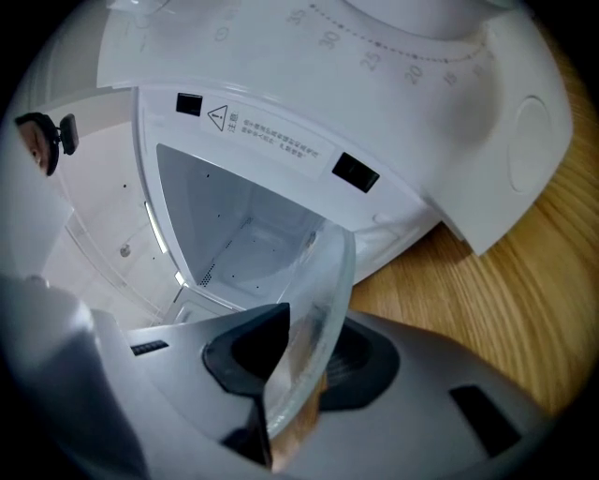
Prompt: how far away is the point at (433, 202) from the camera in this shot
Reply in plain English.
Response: Estimated at 2.5 inches.

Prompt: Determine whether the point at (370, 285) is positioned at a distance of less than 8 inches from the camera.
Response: yes

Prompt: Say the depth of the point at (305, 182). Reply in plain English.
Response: It's 2.9 inches away.

